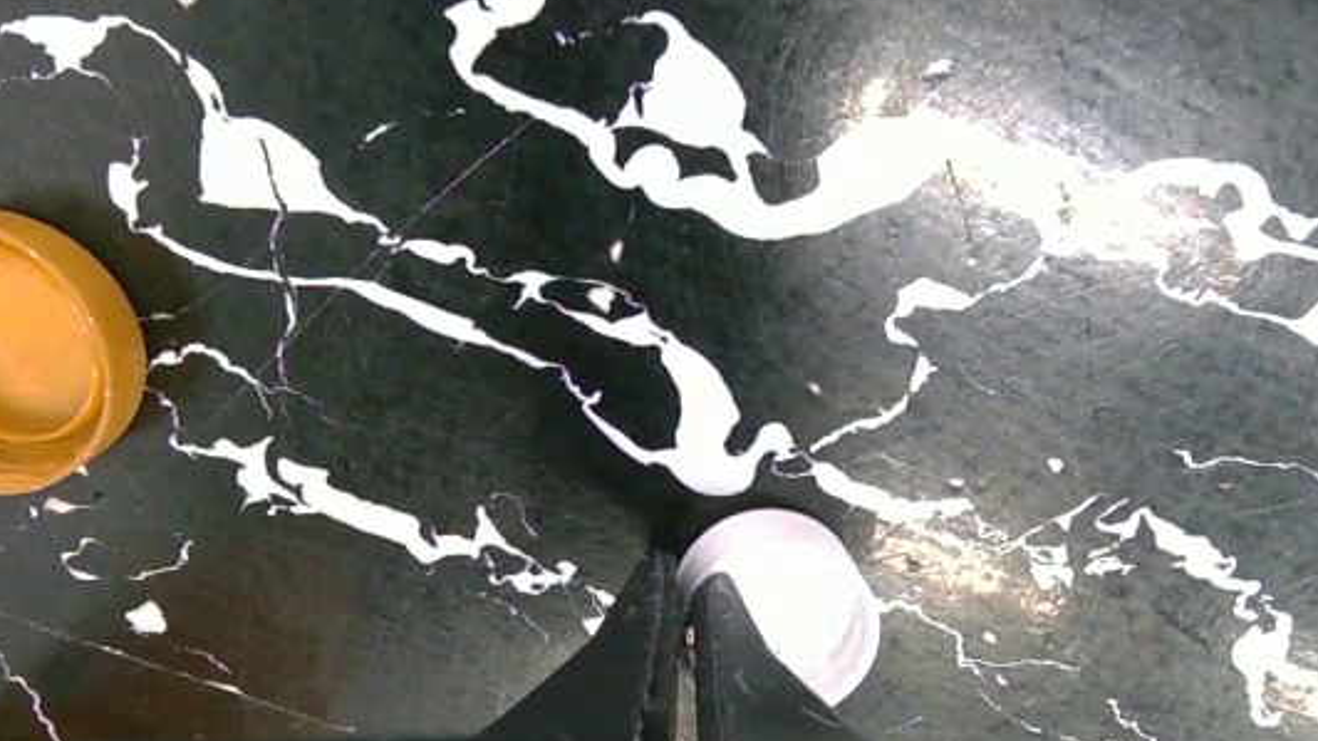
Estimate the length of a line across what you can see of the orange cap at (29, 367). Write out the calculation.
Physical size ≈ 4.0 cm
Opposite edges: (29, 219), (29, 491)
Size in the image = 491 - 219 = 272 px
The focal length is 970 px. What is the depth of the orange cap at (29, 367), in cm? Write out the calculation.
Depth = focal length * physical size / size in the image = 970 * 4.0 / 272 = 14.3 cm
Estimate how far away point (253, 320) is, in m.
0.14
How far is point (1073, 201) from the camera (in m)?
0.14
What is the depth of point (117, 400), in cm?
14.0
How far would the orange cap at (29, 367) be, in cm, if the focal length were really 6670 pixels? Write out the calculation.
Depth = focal length * physical size / size in the image = 6670 * 4.0 / 272 = 98.1 cm
